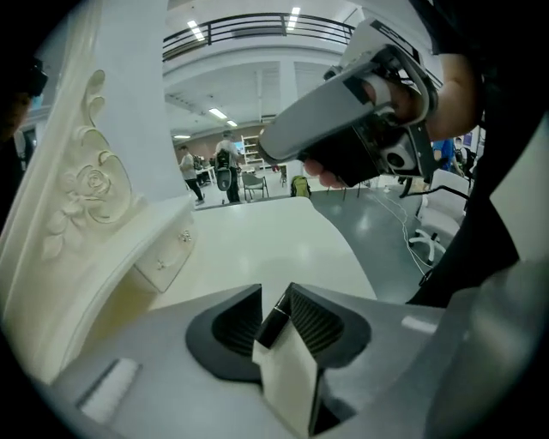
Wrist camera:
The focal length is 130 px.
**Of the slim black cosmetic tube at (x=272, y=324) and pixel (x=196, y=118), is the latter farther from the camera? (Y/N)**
Y.

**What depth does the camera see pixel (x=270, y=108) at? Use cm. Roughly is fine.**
346 cm.

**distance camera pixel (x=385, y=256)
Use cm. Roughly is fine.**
109 cm.

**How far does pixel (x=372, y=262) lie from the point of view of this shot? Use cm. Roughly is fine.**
106 cm.

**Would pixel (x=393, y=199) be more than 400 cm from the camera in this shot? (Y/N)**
N.

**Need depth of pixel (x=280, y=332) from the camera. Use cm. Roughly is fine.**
11 cm.

